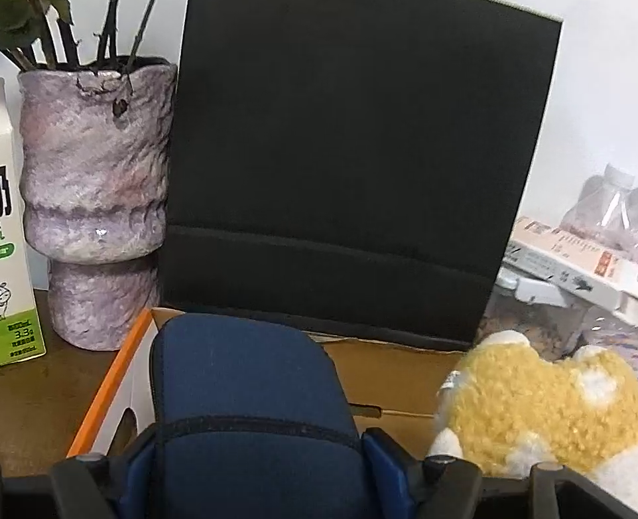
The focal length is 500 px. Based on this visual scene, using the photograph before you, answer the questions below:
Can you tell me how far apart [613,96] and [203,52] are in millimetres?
390

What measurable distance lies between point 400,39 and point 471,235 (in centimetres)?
14.6

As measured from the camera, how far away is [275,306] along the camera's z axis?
1.241 feet

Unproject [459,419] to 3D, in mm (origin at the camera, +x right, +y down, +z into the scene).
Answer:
(52, 56, 166)

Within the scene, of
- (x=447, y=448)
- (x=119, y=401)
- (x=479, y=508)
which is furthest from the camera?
(x=119, y=401)

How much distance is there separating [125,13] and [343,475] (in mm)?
414

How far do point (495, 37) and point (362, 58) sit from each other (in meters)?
0.091

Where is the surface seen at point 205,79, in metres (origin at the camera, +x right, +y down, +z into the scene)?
(-0.073, -0.121, 0.309)

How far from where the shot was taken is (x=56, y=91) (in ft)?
0.934

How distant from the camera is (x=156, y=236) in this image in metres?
0.366

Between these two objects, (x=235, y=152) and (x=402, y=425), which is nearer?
(x=235, y=152)

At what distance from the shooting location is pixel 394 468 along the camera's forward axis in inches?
4.30

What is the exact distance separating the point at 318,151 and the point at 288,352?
206mm

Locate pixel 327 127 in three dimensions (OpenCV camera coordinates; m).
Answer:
(0.007, -0.089, 0.325)

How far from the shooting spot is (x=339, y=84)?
313 mm

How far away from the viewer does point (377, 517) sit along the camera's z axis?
0.111 metres

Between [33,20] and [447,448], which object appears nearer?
[447,448]

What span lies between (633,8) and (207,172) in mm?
443

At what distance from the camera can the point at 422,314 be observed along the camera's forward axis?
14.98 inches

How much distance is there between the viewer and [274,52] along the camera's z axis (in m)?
0.304

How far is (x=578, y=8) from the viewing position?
14.98 inches

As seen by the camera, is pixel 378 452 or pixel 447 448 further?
pixel 447 448

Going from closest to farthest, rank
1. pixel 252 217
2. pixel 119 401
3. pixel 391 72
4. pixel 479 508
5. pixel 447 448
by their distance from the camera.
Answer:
pixel 479 508 < pixel 447 448 < pixel 119 401 < pixel 391 72 < pixel 252 217
